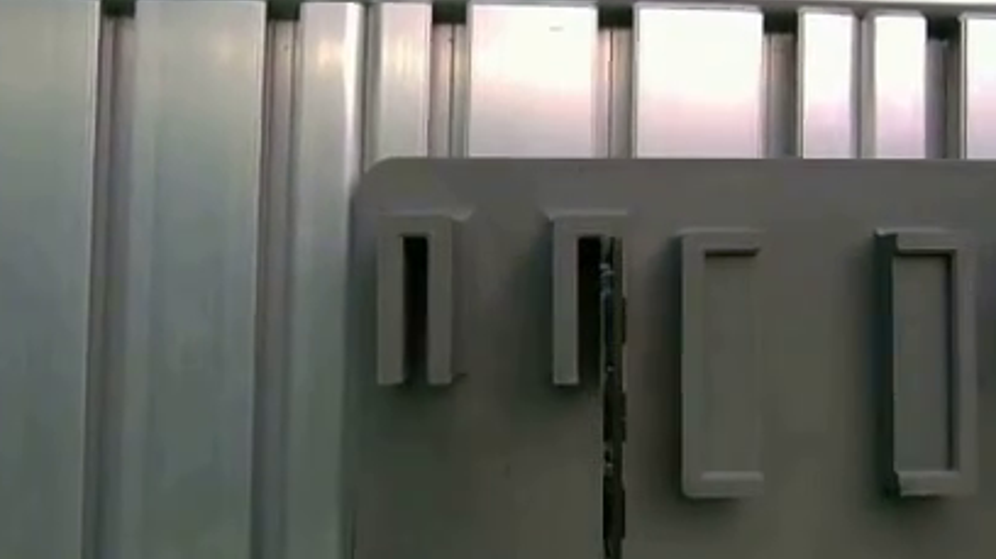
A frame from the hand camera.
<question>So how long's the grey fixture block at pixel [926, 267]?
A) 0.03m
B) 0.04m
C) 0.06m</question>
<answer>C) 0.06m</answer>
<question>For my lab report, what is the width of the grey fixture block at pixel [926, 267]?
A) 0.04m
B) 0.02m</question>
<answer>B) 0.02m</answer>
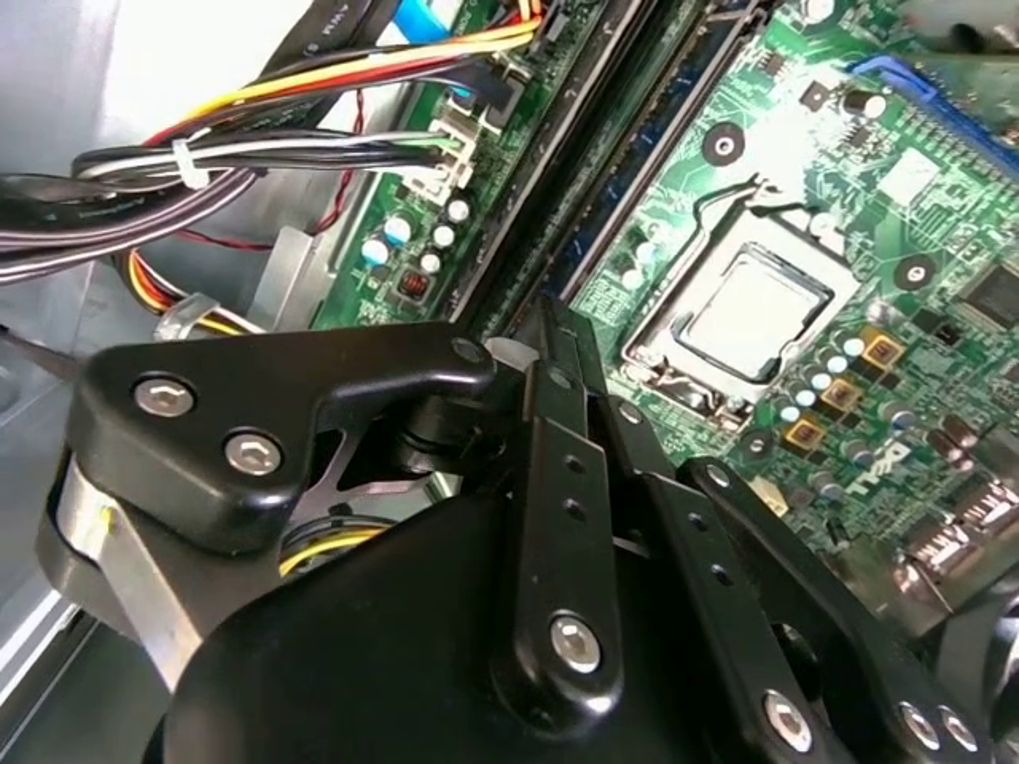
<question>So how long's the processor socket at pixel [758, 282]?
A) 0.13m
B) 0.04m
C) 0.07m</question>
<answer>C) 0.07m</answer>
<question>For my lab report, what is the width of the processor socket at pixel [758, 282]?
A) 0.03m
B) 0.05m</question>
<answer>B) 0.05m</answer>
